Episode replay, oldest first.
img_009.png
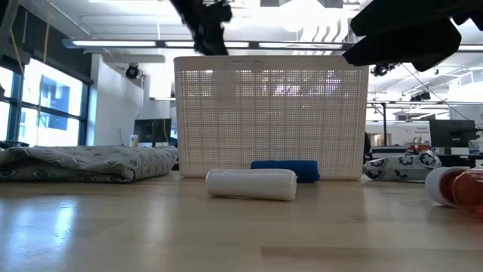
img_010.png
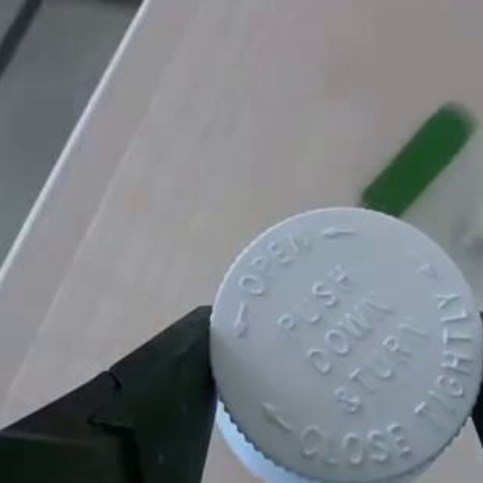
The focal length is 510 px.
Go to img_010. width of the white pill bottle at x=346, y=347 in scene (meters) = 0.05
